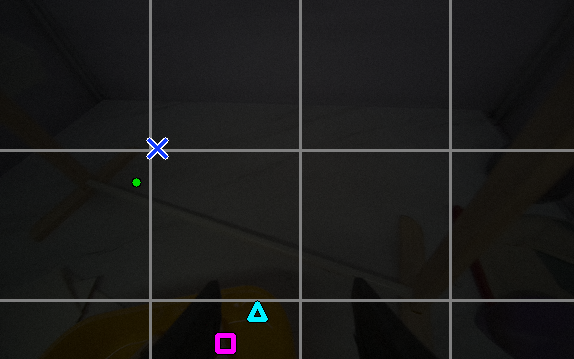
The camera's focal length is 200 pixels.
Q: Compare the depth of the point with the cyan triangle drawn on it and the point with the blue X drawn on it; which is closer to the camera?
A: point with the cyan triangle drawn on it
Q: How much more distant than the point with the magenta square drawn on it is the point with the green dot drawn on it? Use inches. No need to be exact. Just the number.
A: 8
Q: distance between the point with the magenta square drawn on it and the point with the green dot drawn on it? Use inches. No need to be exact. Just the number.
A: 14
